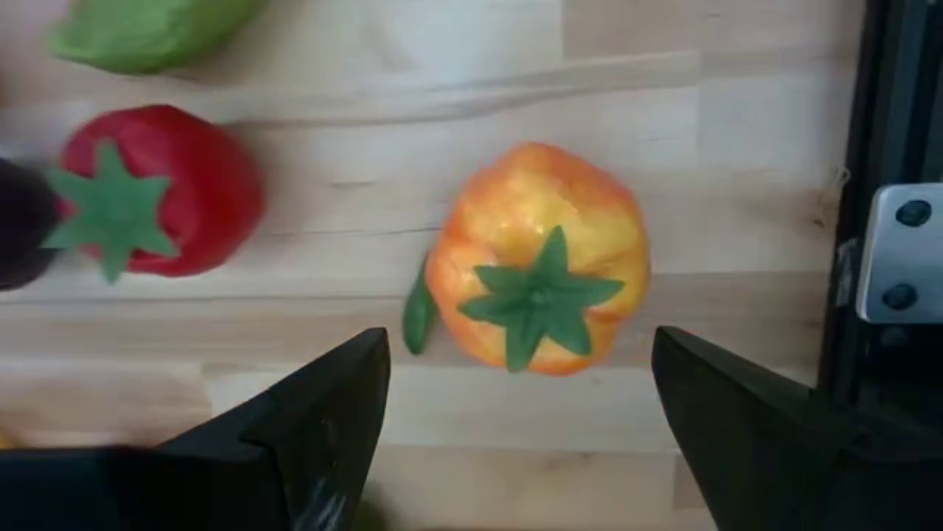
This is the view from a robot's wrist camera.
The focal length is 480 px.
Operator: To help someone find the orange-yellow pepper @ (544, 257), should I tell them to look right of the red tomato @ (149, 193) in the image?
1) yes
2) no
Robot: 1) yes
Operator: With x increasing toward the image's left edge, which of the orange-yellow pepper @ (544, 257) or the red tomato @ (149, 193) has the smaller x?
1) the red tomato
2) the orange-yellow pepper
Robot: 2) the orange-yellow pepper
